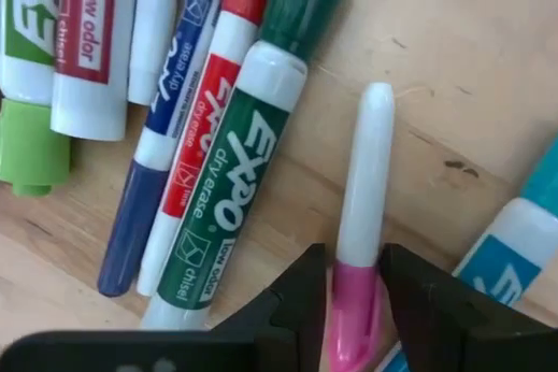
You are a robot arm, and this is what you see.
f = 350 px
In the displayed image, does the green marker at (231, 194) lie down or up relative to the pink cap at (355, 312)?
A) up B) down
A
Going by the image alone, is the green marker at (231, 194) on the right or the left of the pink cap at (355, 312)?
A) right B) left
B
